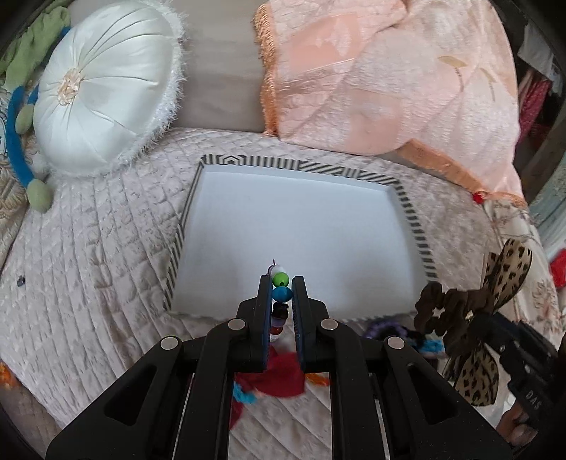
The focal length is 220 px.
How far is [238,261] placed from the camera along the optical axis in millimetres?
251

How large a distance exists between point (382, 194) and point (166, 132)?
460mm

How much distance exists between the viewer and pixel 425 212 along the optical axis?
36.1 centimetres

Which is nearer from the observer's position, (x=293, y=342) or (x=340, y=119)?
(x=293, y=342)

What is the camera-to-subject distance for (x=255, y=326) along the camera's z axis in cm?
8.0

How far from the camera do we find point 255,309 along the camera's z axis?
0.090 metres

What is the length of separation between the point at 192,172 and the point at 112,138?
0.524 feet

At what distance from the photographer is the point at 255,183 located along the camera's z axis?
1.055 ft

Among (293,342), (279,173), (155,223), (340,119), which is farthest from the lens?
(340,119)

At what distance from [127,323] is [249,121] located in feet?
1.397

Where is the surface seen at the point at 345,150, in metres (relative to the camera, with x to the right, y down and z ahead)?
(0.132, -0.164, 0.408)

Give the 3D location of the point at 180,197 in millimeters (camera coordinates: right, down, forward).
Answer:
(-149, -52, 298)

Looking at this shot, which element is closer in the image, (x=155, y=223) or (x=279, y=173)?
(x=155, y=223)

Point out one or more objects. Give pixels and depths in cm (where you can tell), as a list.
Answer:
- striped-rim tray (410,212): 30.6 cm
- quilted bed (106,265): 21.8 cm
- beaded bracelet (281,293)

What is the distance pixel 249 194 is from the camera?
309mm

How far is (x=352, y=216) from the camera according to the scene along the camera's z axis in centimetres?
31.7

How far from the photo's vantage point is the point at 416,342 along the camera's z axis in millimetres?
195

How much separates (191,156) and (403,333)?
42.1cm
